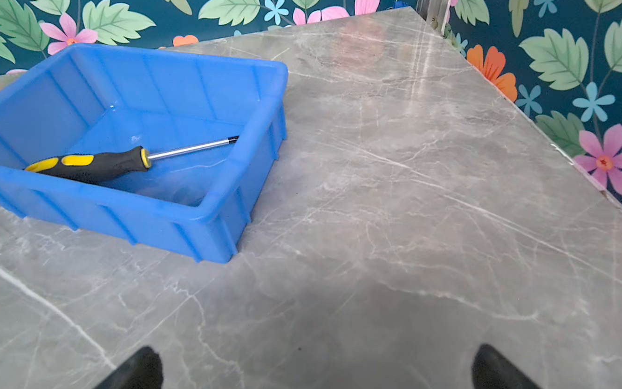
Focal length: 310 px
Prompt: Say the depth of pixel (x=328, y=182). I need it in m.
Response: 0.233 metres

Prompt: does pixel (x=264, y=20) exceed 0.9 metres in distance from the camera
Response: No

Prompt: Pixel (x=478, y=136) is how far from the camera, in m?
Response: 0.258 metres

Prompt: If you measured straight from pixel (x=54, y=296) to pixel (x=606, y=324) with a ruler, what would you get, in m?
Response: 0.311 metres

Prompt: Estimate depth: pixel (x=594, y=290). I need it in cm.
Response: 17.8 centimetres

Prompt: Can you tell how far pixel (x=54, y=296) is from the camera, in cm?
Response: 19.0 centimetres

